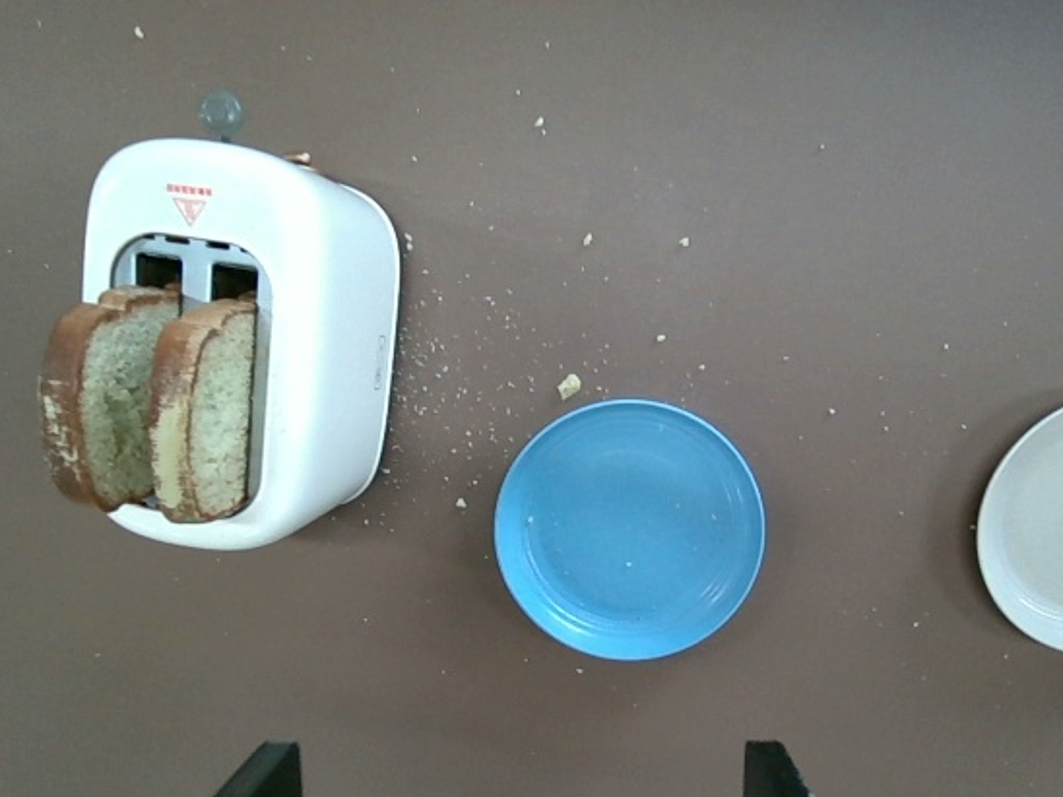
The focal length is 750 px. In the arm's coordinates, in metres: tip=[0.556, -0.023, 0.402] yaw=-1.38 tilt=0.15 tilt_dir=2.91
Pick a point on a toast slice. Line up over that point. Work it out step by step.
Toast slice: at (97, 353)
Going straight down, the gripper lands at: (590, 439)
Error right in the image: about -0.219 m
Error up in the image: about 0.081 m
Image right, in the arm's axes = (cos(yaw), sin(yaw)) = (cos(-1.38), sin(-1.38)) = (0.190, -0.982)
Image up, in the arm's axes = (-sin(yaw), cos(yaw)) = (0.982, 0.190)
Move = error right * image right + error up * image up = -0.219 * (0.190, -0.982) + 0.081 * (0.982, 0.190) = (0.038, 0.230) m
Target = tip + move = (0.556, -0.023) + (0.038, 0.230) = (0.594, 0.207) m
Distance to move = sqrt(0.038^2 + 0.230^2) = 0.233 m
Already lined up (within 0.02 m)? 0.233 >= 0.02, so no
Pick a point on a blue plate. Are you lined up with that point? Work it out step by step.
Blue plate: at (629, 532)
Going straight down, the gripper lands at: (590, 439)
Error right in the image: about 0.028 m
Error up in the image: about -0.073 m
Image right, in the arm's axes = (cos(yaw), sin(yaw)) = (cos(-1.38), sin(-1.38)) = (0.190, -0.982)
Image up, in the arm's axes = (-sin(yaw), cos(yaw)) = (0.982, 0.190)
Move = error right * image right + error up * image up = 0.028 * (0.190, -0.982) + (-0.073) * (0.982, 0.190) = (-0.066, -0.041) m
Target = tip + move = (0.556, -0.023) + (-0.066, -0.041) = (0.490, -0.064) m
Distance to move = sqrt((-0.066)^2 + (-0.041)^2) = 0.078 m
Lined up (within 0.02 m)? 0.078 >= 0.02, so no
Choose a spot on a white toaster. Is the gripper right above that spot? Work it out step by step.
White toaster: at (220, 218)
Going straight down, the gripper lands at: (590, 439)
Error right in the image: about -0.185 m
Error up in the image: about 0.146 m
Image right, in the arm's axes = (cos(yaw), sin(yaw)) = (cos(-1.38), sin(-1.38)) = (0.190, -0.982)
Image up, in the arm's axes = (-sin(yaw), cos(yaw)) = (0.982, 0.190)
Move = error right * image right + error up * image up = -0.185 * (0.190, -0.982) + 0.146 * (0.982, 0.190) = (0.108, 0.209) m
Target = tip + move = (0.556, -0.023) + (0.108, 0.209) = (0.664, 0.186) m
Distance to move = sqrt(0.108^2 + 0.209^2) = 0.235 m
Lined up (within 0.02 m)? 0.235 >= 0.02, so no
